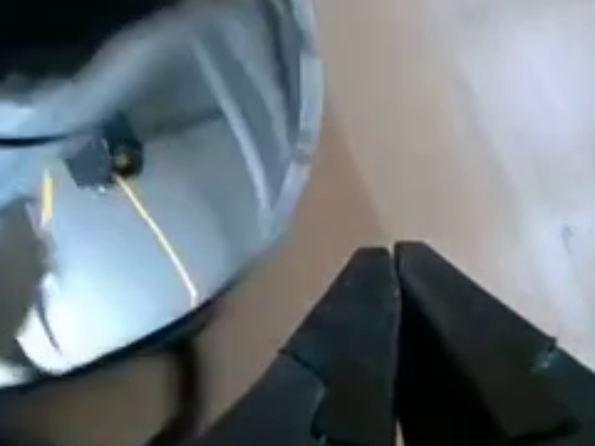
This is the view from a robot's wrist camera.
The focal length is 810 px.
**what depth is the silvery socket at (107, 239) at
Answer in cm.**
12.2

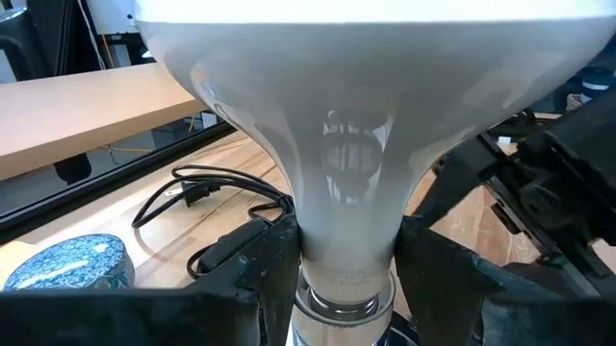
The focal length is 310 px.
**what depth is pixel (213, 275) at
Answer in cm.**
6.5

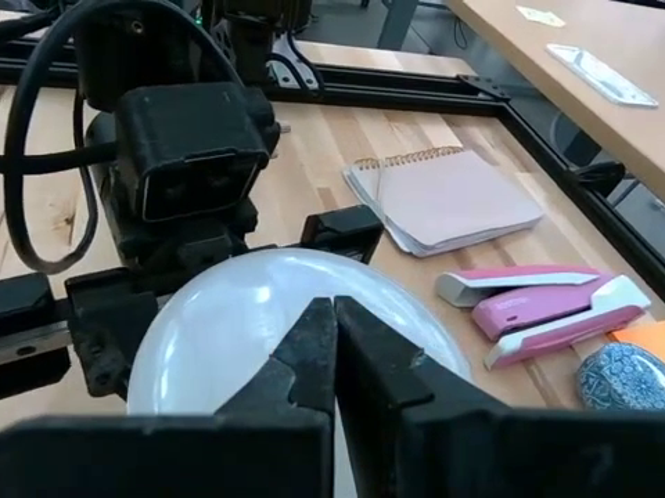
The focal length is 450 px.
**what depth is the globe at (216, 325) at
Answer in cm.**
11.8

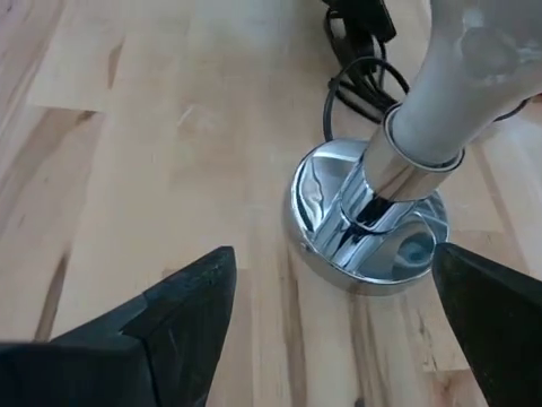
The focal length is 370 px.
**what depth is the round silvery socket at (366, 226) at
Answer in cm.**
19.0

